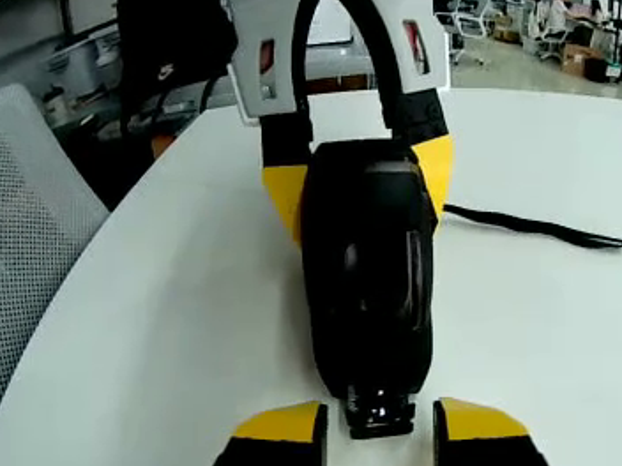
The hook at (379, 408) is how far from the camera?
0.122 meters
Work out how far the surface at (248, 117) is from the camera's viewpoint.
0.159 meters
How far from the camera would you say the surface at (596, 131) is?
0.331 meters
I'd like the distance from the camera to the surface at (476, 184).
0.264 meters
Which is farther away in this picture, the surface at (488, 115) or the surface at (248, 369)?
The surface at (488, 115)
